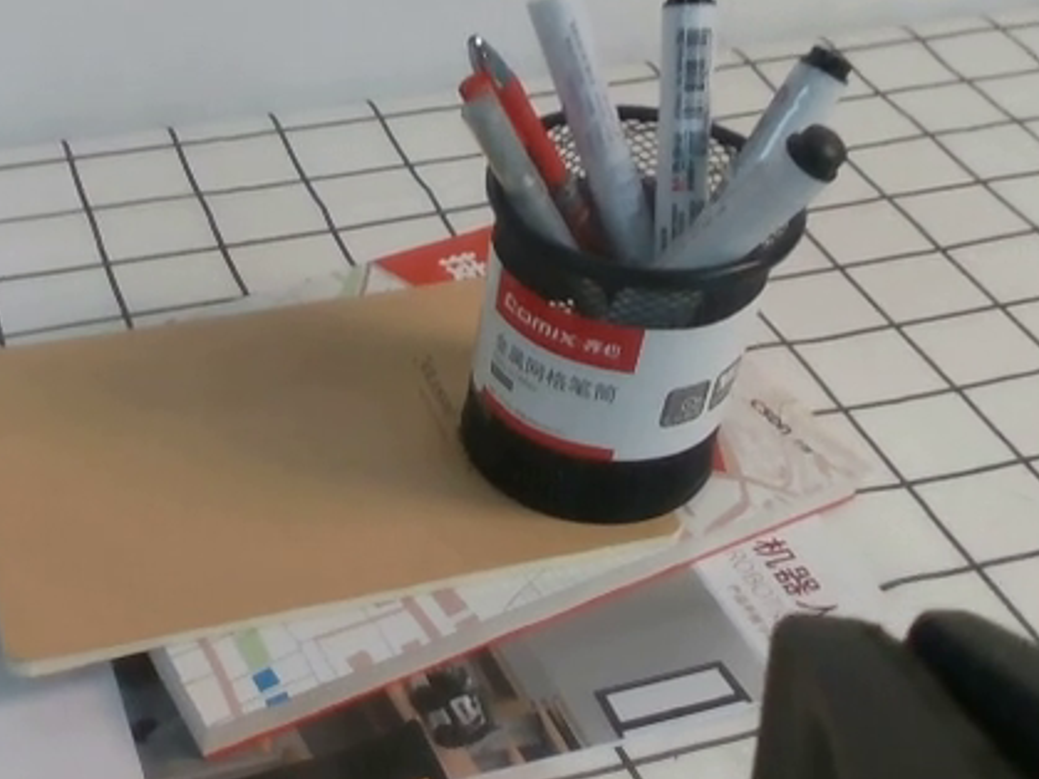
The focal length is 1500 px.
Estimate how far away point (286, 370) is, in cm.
54.9
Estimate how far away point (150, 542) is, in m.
0.479
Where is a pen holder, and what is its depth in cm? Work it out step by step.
Location: (606, 363)
Edges: (480, 339), (736, 373)
Span in the image = sqrt((736 - 480)**2 + (373 - 339)**2) = 258 px
True span ~ 7.9 cm
Distance = focal length * true span / span in the image = 1500 * 7.9 / 258 = 45.9 cm
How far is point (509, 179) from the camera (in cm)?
43.2
